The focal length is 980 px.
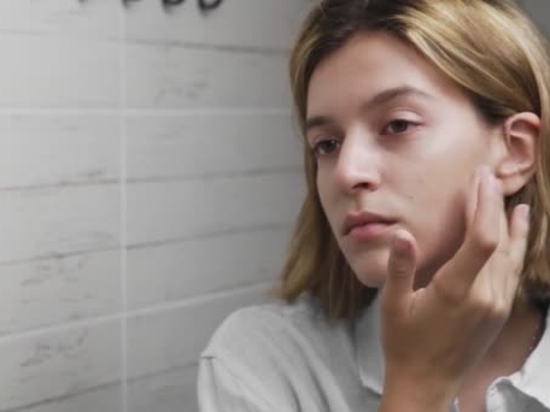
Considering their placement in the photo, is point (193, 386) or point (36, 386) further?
point (193, 386)

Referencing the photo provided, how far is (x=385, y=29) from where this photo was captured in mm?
1013

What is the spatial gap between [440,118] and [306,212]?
0.26 meters

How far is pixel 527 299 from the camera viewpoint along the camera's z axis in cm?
118

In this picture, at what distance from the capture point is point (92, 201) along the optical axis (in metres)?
1.24

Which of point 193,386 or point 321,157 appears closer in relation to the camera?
point 321,157

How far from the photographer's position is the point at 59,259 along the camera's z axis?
1.21 m

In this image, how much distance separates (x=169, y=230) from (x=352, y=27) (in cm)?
46

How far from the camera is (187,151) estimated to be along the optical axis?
138cm

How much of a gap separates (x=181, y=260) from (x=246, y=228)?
0.15 meters

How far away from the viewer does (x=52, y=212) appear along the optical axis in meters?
1.19

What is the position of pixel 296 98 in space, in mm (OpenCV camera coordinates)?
(25, -126, 1147)

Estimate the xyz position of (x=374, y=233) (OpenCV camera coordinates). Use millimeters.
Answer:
(100, 27, 984)

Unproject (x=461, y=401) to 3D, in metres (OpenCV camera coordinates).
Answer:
(0.21, 0.22, 1.11)

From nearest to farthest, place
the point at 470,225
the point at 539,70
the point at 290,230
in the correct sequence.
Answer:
the point at 470,225 < the point at 539,70 < the point at 290,230

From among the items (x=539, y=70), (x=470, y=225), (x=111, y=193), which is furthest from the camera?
(x=111, y=193)

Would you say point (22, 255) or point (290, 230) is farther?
point (290, 230)

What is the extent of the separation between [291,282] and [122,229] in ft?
0.80

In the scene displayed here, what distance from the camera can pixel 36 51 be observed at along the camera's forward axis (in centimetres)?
116

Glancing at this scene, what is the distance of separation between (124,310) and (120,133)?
0.77 feet

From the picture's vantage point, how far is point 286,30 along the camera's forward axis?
1544 mm

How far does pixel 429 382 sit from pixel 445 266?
113mm

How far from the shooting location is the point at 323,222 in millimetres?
1194
